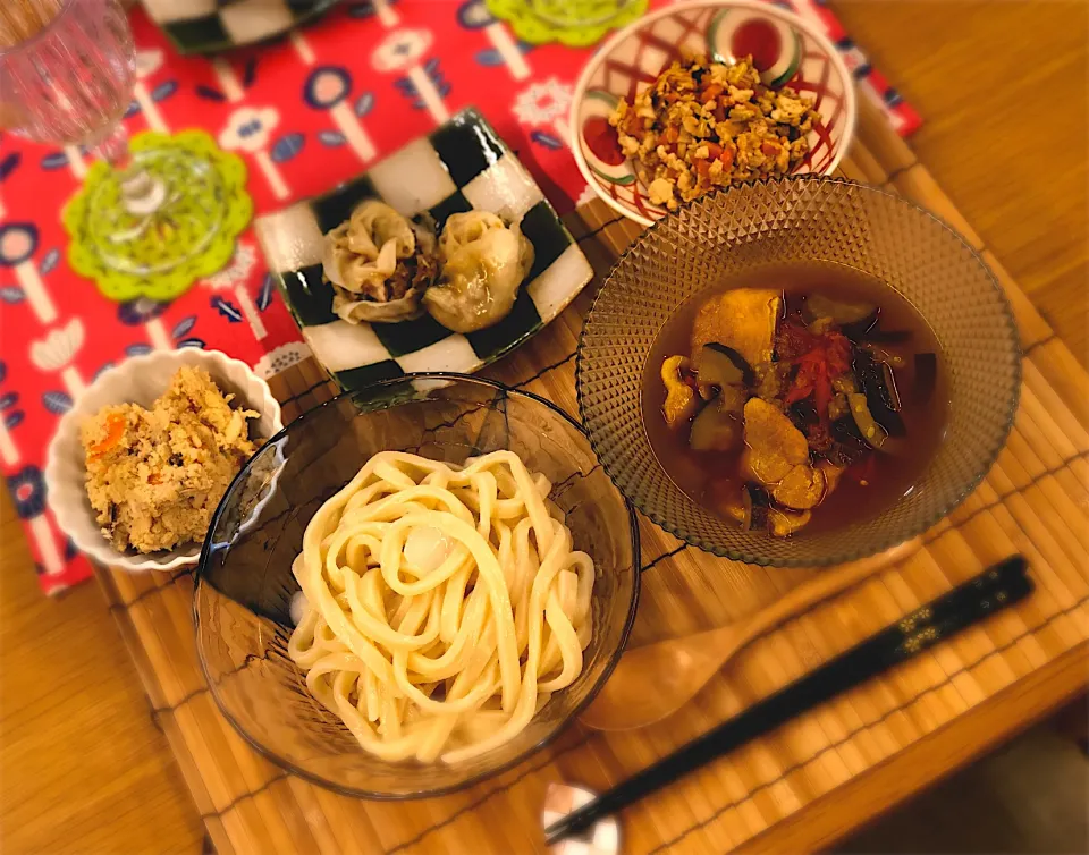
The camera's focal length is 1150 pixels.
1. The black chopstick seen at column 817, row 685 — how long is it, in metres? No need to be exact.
I make the black chopstick seen at column 817, row 685 about 0.21 metres.
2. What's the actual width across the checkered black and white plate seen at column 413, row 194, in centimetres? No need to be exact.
I'd say 13 centimetres.
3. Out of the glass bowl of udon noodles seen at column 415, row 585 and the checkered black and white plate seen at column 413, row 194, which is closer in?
The glass bowl of udon noodles.
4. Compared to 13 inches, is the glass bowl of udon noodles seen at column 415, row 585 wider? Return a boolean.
false
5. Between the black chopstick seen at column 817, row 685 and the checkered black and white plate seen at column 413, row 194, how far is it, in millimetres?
About 285 millimetres apart.
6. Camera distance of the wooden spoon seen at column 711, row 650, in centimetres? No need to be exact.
I'd estimate 45 centimetres.
